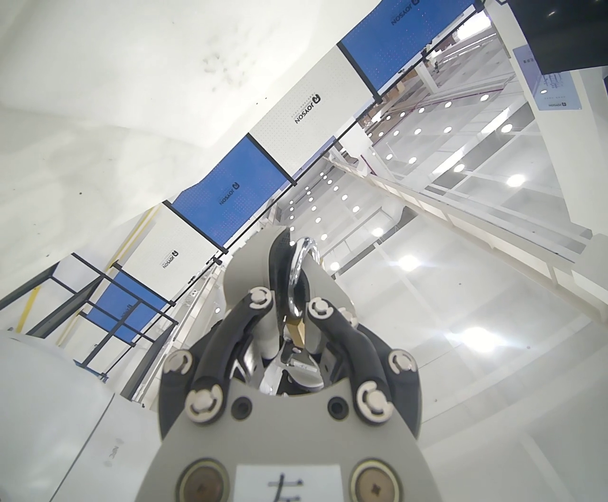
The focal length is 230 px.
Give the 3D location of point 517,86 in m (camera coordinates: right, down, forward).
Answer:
(8.640, -6.444, 7.890)

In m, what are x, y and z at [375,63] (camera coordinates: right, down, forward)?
(0.899, -2.106, 2.440)

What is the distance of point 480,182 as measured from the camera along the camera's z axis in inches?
320.34

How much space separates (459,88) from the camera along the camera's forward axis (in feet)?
34.41

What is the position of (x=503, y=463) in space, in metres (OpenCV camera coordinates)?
(4.678, 4.769, 4.430)

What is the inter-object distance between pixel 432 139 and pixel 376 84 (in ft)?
33.55

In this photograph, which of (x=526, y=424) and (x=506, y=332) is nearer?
(x=526, y=424)

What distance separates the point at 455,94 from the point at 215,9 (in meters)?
14.88

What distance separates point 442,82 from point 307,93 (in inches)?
559.78

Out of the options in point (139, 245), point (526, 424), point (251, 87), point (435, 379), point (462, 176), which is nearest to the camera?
point (251, 87)

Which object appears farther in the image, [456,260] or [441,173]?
[441,173]

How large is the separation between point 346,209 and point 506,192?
6347mm

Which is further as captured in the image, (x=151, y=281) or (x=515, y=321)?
(x=515, y=321)

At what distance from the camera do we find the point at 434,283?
7.76m

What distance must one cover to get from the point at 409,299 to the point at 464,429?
386.1cm

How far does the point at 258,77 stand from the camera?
10.21 inches

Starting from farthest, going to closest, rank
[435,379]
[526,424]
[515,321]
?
[435,379]
[515,321]
[526,424]

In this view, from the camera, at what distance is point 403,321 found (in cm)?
767.1

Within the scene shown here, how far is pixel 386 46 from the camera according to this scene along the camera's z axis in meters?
2.35

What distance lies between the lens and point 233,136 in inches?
18.69

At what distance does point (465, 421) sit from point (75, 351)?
10103 millimetres

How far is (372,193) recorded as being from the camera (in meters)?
11.43

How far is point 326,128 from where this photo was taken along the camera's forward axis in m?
2.77
